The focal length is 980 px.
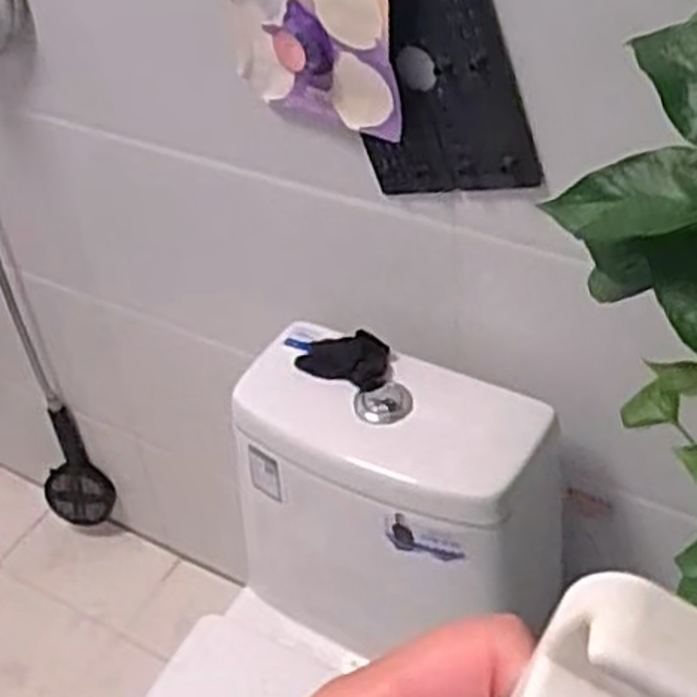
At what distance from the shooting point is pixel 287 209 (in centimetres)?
115.5

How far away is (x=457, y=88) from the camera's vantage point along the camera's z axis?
909mm

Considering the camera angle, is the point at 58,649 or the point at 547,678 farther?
the point at 58,649

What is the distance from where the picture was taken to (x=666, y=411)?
2.181ft

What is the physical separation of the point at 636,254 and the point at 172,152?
832 mm

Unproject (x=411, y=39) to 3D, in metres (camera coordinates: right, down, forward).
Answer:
(0.058, -0.284, 0.890)

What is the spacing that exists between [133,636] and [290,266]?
924 mm

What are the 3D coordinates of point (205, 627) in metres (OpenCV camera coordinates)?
(-0.175, 0.342, 1.233)

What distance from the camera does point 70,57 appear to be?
1.221 m

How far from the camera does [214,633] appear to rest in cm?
122.3

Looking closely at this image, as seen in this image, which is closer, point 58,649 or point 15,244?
point 15,244

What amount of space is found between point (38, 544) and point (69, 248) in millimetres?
714

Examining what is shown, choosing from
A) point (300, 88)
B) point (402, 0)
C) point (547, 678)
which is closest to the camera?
point (547, 678)

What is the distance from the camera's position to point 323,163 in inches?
41.70

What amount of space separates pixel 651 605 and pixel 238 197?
1.036m

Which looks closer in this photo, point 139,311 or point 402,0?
point 402,0

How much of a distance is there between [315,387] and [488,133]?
1.165 ft

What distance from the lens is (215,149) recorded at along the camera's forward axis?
1161 millimetres

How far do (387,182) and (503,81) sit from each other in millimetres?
185

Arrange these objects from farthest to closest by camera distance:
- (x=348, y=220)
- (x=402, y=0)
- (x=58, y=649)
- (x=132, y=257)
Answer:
(x=58, y=649)
(x=132, y=257)
(x=348, y=220)
(x=402, y=0)

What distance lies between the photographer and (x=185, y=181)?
48.71 inches

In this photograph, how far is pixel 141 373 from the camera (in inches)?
63.06

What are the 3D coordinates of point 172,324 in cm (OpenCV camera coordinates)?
(-26.0, -3.6, 146.3)
